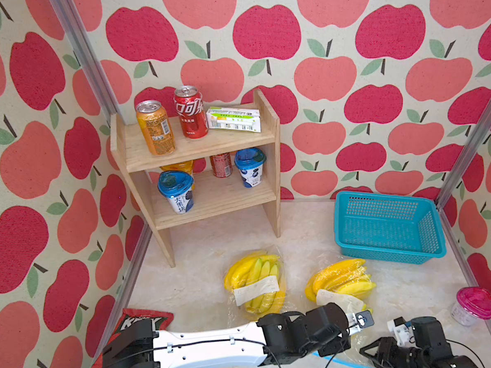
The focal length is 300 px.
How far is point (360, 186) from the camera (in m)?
1.223
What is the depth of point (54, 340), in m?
0.737
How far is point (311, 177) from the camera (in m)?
1.186
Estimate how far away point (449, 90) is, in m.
0.932
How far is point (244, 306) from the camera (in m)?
0.900
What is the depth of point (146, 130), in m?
0.669
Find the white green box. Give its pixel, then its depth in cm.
(245, 119), 77.7 cm
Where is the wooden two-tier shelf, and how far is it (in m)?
(188, 160), 0.748 m
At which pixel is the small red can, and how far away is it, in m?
(221, 163), 0.951 m
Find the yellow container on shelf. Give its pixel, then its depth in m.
(187, 166), 0.892 m
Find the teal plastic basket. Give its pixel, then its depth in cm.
(403, 230), 130.1 cm
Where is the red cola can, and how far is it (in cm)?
(188, 102), 70.3 cm
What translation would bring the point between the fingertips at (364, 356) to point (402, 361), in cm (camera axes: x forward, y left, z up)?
-10.2, -6.2, 3.0
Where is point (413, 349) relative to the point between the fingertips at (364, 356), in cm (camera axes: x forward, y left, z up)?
-9.8, -9.0, 5.7
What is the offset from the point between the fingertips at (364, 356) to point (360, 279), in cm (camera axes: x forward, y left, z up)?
7.9, -0.9, 19.6
